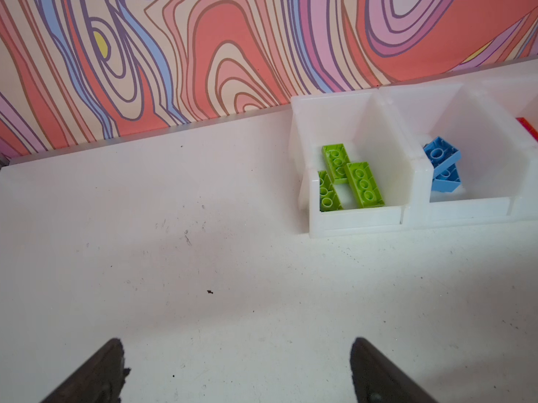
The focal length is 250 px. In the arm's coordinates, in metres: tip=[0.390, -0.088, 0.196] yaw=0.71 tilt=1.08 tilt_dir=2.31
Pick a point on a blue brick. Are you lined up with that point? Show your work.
Blue brick: at (442, 153)
Going straight down, the gripper lands at: (245, 382)
Error right in the image ≈ 0.258 m
Error up in the image ≈ 0.220 m
Image right, in the arm's axes = (cos(yaw), sin(yaw)) = (cos(0.71), sin(0.71)) = (0.758, 0.652)
Image up, in the arm's axes = (-sin(yaw), cos(yaw)) = (-0.652, 0.758)
Move = error right × image right + error up × image up = 0.258 × (0.758, 0.652) + 0.220 × (-0.652, 0.758) = (0.052, 0.335) m
New position = tip + move = (0.390, -0.088) + (0.052, 0.335) = (0.442, 0.247) m
Distance to move = √(0.052² + 0.335²) = 0.339 m
Lined up (within 0.02 m)? 0.339 ≥ 0.02, so no
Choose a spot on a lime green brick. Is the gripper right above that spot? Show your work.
Lime green brick: at (335, 152)
Going straight down, the gripper lands at: (245, 382)
Error right in the image ≈ 0.147 m
Error up in the image ≈ 0.273 m
Image right, in the arm's axes = (cos(yaw), sin(yaw)) = (cos(0.71), sin(0.71)) = (0.758, 0.652)
Image up, in the arm's axes = (-sin(yaw), cos(yaw)) = (-0.652, 0.758)
Move = error right × image right + error up × image up = 0.147 × (0.758, 0.652) + 0.273 × (-0.652, 0.758) = (-0.067, 0.303) m
New position = tip + move = (0.390, -0.088) + (-0.067, 0.303) = (0.323, 0.215) m
Distance to move = √((-0.067)² + 0.303²) = 0.310 m
Lined up (within 0.02 m)? 0.310 ≥ 0.02, so no
